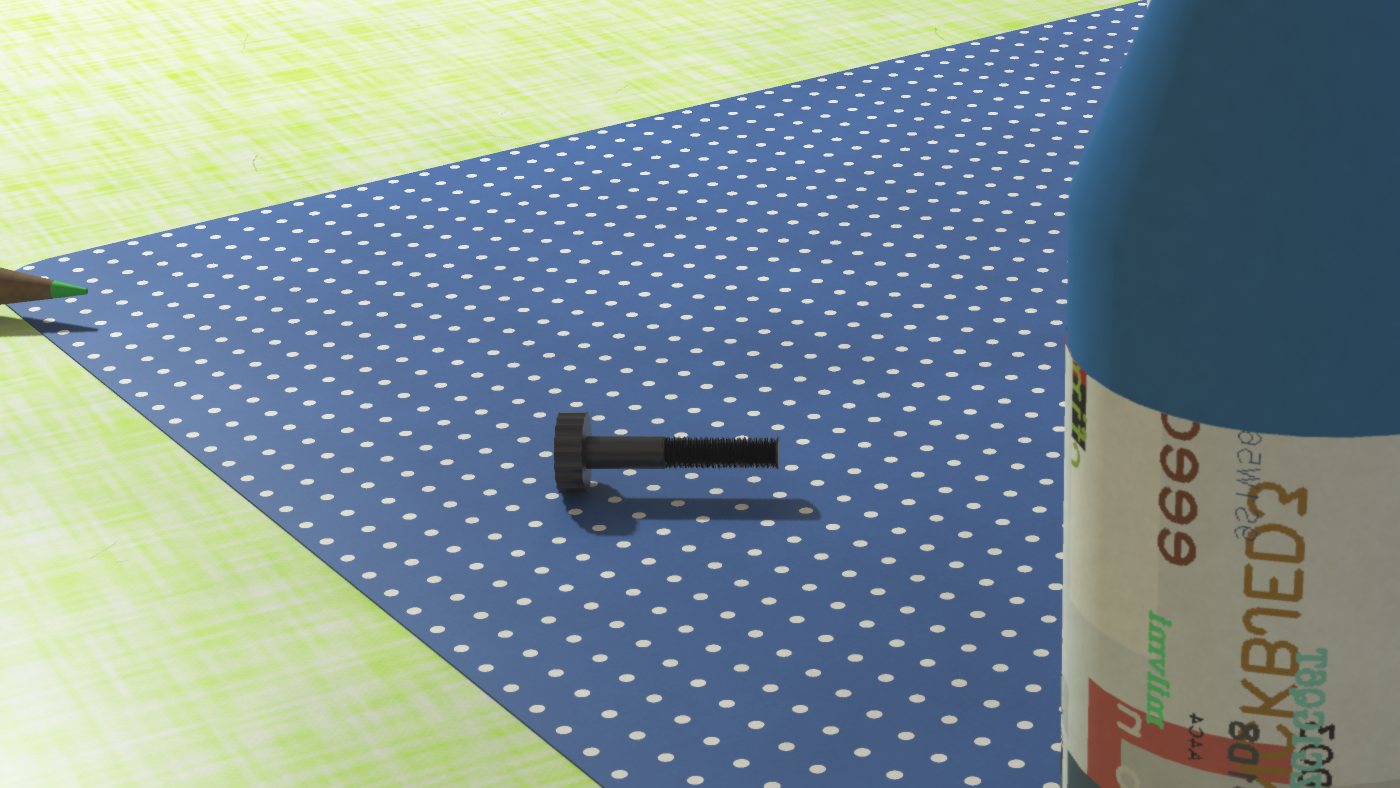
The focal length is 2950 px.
Please tell me whether the bolt at pixel <646, 452> or the spot at pixel <539, 786> is farther from the camera. bolt at pixel <646, 452>
How much further away from here is the spot at pixel <575, 460> than the spot at pixel <1212, 46>? Give it in centimeters. Just the number. 21.9
So how far away from us is the spot at pixel <1133, 301> in this picture? Give it in centimeters. Just the number. 30.1
Estimate the real-world distance between the spot at pixel <1133, 301> and the bolt at pixel <646, 452>. Give it in centimeters. Just the number. 22.2
what is distance between the spot at pixel <617, 709> and the spot at pixel <477, 106>
Give it in centimeters. Just the number. 30.8
closest to cam between the spot at pixel <1166, 521> and the spot at pixel <617, 709>? spot at pixel <1166, 521>
Say the depth of the spot at pixel <477, 106>. Give it in centimeters. Just the number. 72.9
